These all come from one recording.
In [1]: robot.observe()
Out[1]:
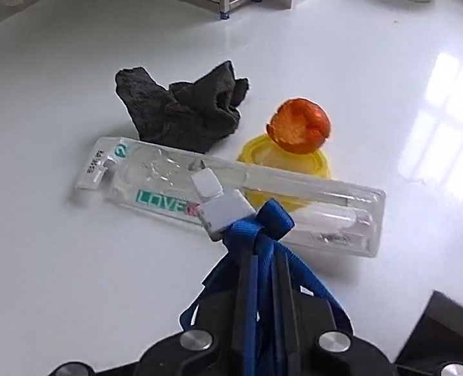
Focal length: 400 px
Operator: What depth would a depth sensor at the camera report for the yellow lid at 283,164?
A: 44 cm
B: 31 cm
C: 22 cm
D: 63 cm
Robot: B
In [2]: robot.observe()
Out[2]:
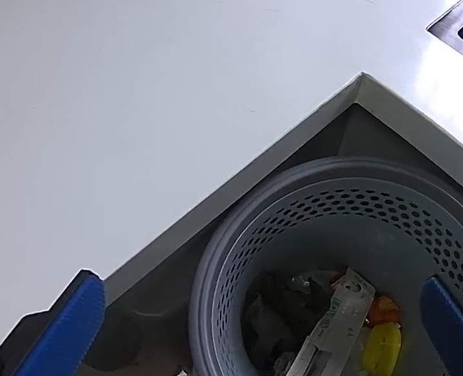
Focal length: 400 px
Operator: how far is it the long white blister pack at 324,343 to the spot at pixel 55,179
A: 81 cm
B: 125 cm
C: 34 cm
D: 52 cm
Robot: C
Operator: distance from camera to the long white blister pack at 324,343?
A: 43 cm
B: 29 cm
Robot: A
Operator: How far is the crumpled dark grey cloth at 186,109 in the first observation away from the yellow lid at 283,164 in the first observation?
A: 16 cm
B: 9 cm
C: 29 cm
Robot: B
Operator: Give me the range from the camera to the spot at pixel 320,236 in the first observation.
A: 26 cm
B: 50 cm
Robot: A
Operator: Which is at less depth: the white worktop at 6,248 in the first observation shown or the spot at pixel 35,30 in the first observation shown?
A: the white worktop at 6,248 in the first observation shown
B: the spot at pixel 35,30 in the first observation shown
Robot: A
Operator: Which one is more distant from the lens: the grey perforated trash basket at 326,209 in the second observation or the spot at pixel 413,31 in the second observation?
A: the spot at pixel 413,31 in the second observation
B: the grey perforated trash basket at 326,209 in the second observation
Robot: B
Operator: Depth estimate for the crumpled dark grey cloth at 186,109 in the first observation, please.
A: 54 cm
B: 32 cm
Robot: B
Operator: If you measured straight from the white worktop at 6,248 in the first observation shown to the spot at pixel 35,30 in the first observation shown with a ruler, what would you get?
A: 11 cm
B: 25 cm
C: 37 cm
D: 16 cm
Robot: C
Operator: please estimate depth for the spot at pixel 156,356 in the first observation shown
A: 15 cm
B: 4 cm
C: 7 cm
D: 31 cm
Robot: C
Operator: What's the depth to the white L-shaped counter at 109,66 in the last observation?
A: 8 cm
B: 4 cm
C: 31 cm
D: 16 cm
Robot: C
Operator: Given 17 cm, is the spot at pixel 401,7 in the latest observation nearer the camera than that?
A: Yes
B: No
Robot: B
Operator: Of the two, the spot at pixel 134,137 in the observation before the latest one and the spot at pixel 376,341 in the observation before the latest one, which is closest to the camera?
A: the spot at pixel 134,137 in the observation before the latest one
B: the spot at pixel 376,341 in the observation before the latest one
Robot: B
